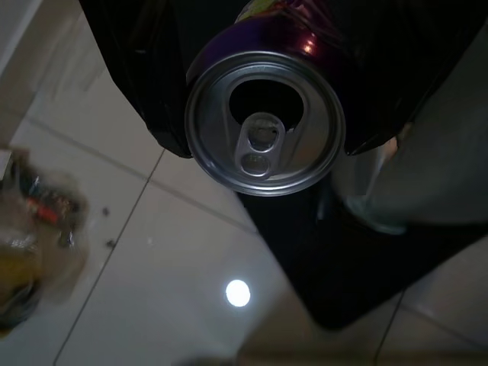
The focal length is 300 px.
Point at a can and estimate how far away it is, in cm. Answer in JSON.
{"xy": [264, 121], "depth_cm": 8.3}
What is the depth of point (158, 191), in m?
0.710
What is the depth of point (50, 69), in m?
0.718
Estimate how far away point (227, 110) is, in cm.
8.9
